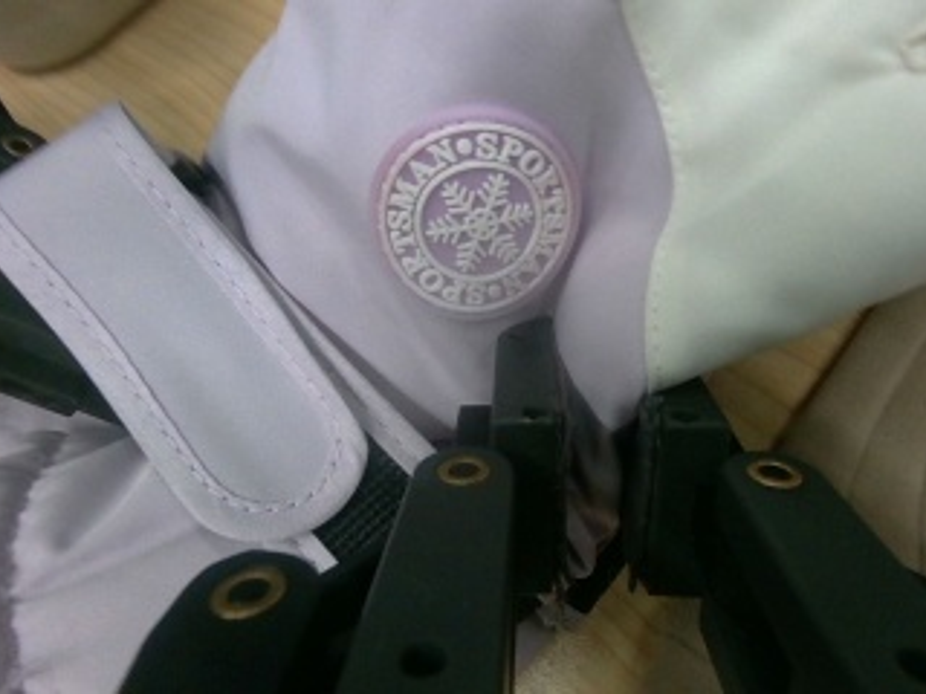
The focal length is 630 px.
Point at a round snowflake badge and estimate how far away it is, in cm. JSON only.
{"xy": [476, 195], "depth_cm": 7.9}
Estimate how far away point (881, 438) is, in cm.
12.3
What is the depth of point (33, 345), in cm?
9.0
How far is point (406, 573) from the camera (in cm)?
5.4
